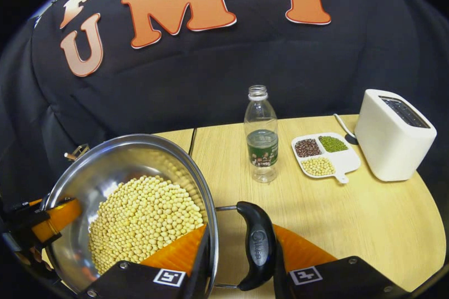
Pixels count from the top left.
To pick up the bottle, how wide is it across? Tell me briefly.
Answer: It measures about 2.2 inches.
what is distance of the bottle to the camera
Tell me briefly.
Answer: Close to 11.2 inches.
